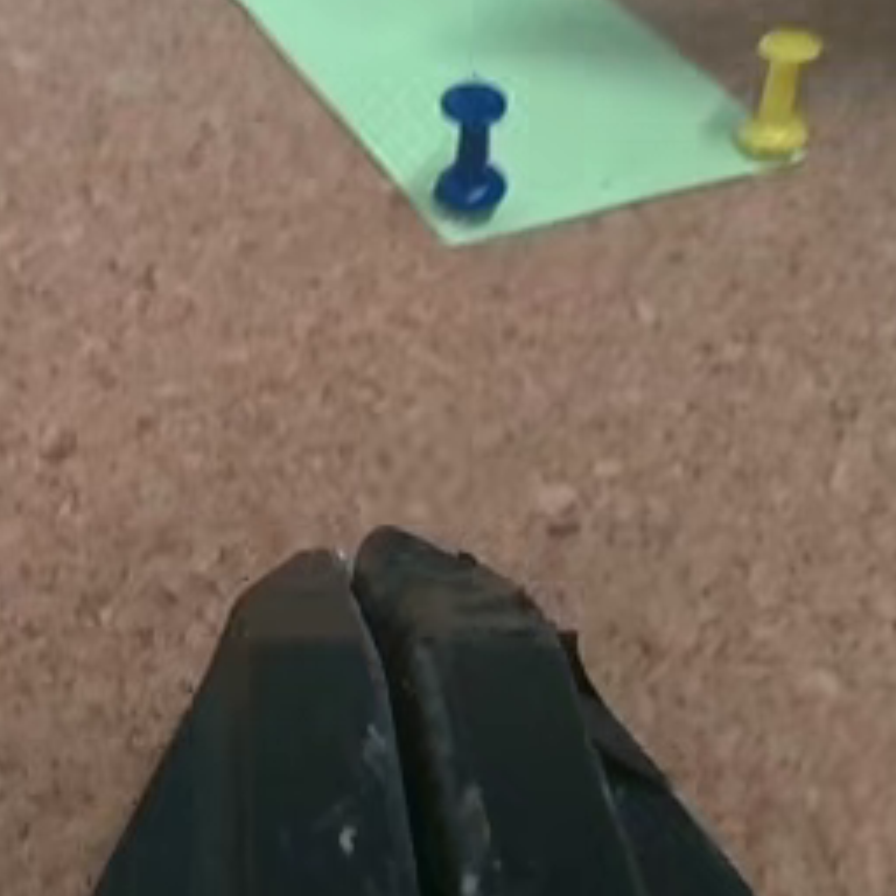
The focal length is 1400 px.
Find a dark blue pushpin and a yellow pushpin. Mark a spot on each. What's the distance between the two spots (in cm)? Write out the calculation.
Dark blue pushpin: pixel (470, 187), depth ~ 14.8 cm
Yellow pushpin: pixel (775, 134), depth ~ 16.2 cm
Difference across the image ~ 3.9 cm
Depth difference = 16.2 - 14.8 = 1.4 cm
Distance = sqrt(difference across the image**2 + depth difference**2) = sqrt(3.9**2 + 1.4**2) = 4.1 cm
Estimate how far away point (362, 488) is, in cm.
12.2
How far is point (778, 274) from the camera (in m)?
0.148
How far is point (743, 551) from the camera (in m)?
0.120
